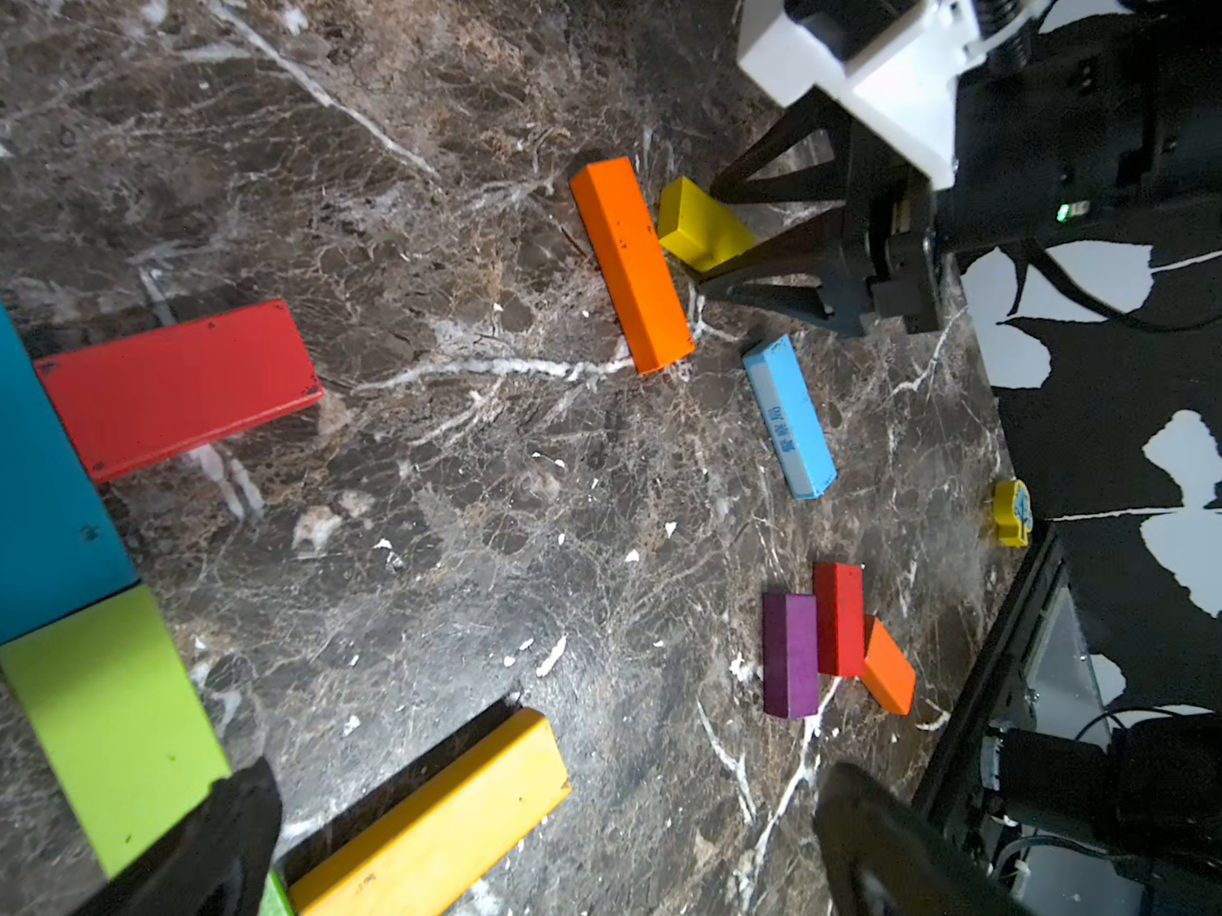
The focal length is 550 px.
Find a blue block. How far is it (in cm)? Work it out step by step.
Location: (777, 380)
Edge pixels: (764, 343), (819, 496)
Span in pixels = √((819 - 764)² + (496 - 343)²) = 163 px
True span ≈ 8.8 cm
Distance = focal length · true span / span in pixels = 550 · 8.8 / 163 = 29.7 cm
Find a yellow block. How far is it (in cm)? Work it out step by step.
Location: (406, 868)
Edge pixels: (400, 803), (466, 889)
Span in pixels = √((466 - 400)² + (889 - 803)²) = 108 px
True span ≈ 3.3 cm
Distance = focal length · true span / span in pixels = 550 · 3.3 / 108 = 16.8 cm
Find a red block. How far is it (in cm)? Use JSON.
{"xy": [149, 394], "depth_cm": 14.1}
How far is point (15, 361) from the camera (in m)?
0.127
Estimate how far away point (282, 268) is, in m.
0.177
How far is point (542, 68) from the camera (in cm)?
24.8
